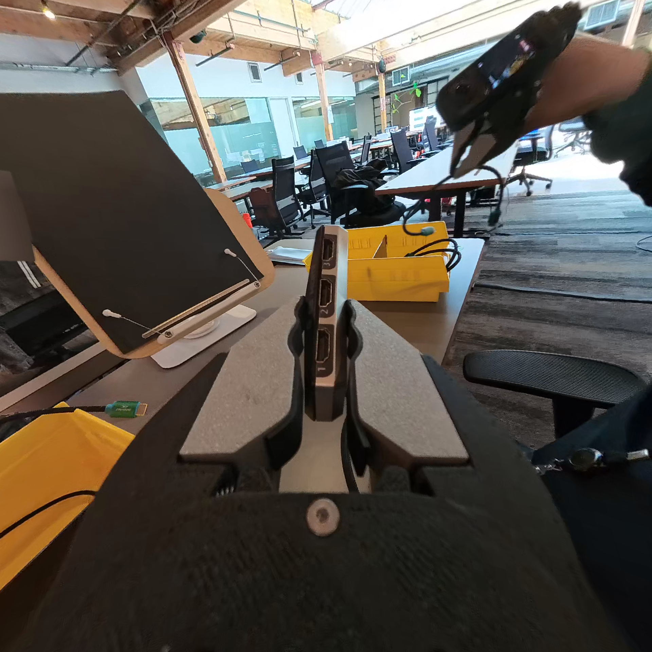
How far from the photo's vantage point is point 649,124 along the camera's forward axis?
286mm

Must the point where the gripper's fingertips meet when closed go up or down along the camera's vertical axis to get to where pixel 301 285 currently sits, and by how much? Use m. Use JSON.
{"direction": "up", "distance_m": 0.096}

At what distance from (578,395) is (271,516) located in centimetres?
51.7

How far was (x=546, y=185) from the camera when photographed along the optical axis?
12.019 feet

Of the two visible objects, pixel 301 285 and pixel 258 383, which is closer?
pixel 258 383

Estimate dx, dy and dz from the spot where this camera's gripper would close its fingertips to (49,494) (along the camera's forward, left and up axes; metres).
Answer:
(0.167, 0.323, -0.212)

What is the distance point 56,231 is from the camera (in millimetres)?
410

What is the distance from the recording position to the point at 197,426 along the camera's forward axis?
7.1cm

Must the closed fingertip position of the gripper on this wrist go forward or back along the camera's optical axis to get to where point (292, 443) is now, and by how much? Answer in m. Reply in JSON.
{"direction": "back", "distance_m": 0.079}

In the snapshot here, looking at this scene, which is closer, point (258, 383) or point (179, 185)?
point (258, 383)

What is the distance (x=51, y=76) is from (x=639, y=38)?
9.962 metres

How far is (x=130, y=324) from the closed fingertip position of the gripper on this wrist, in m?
0.417

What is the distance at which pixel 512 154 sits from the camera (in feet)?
6.669

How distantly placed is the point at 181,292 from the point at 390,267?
386 millimetres

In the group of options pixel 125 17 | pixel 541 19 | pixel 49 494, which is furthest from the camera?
pixel 125 17

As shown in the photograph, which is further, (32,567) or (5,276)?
(5,276)

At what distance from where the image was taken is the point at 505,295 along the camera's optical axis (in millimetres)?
1823

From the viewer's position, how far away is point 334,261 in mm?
133

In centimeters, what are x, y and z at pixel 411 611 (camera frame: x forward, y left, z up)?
(4.0, -1.2, -4.1)

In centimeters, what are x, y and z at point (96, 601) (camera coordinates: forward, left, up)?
(4.1, 3.4, -4.1)

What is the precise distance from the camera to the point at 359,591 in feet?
0.136

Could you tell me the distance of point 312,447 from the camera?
0.336 m

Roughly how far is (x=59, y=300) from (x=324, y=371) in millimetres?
2140

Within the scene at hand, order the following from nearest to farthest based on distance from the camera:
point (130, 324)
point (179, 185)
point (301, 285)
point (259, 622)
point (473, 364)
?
point (259, 622) → point (130, 324) → point (473, 364) → point (179, 185) → point (301, 285)

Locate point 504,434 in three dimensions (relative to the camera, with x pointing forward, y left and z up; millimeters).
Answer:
(68, -45, -27)

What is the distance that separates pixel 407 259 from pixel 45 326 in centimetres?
209.0

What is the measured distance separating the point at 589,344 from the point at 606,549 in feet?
5.198
